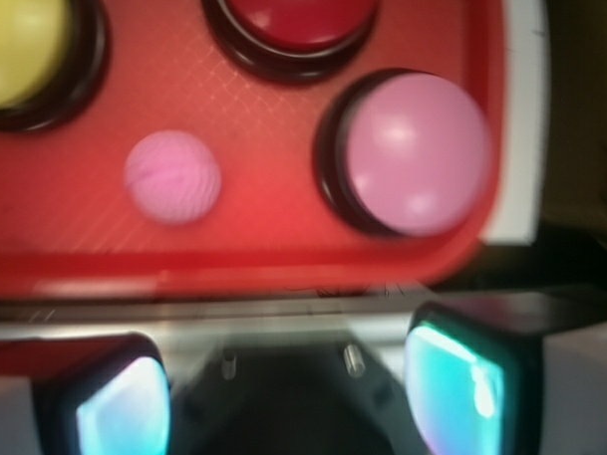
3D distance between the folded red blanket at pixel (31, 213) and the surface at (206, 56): not found
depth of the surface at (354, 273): 0.176 m
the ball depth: 0.129 m
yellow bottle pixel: not found
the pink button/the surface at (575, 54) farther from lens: the surface at (575, 54)
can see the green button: no
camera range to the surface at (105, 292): 0.154 m
